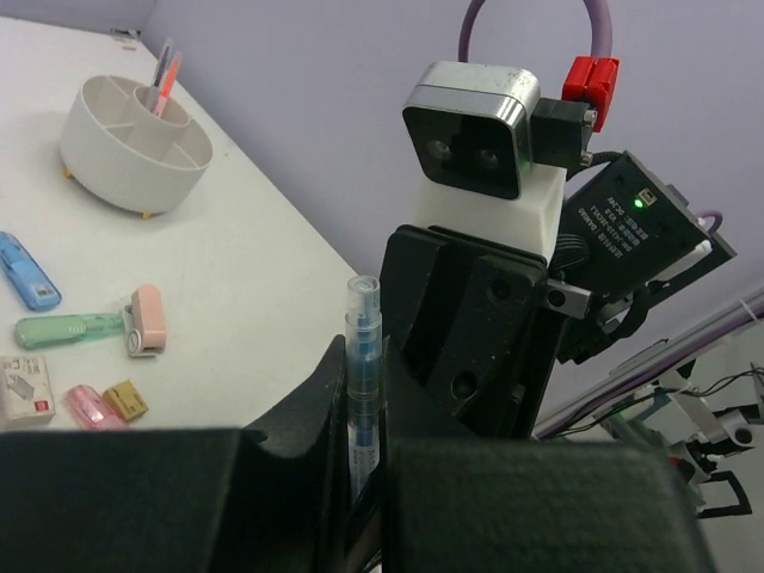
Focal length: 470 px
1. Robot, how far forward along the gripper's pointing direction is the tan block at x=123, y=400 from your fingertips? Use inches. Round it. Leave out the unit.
5
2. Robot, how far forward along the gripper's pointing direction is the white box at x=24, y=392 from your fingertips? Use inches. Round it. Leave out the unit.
4
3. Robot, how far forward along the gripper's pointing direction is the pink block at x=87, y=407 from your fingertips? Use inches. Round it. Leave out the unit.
4
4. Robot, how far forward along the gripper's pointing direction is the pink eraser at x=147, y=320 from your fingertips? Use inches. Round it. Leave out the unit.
7
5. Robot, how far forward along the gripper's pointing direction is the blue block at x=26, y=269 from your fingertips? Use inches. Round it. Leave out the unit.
8
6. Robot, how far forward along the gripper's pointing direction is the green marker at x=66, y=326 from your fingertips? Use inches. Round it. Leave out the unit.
6
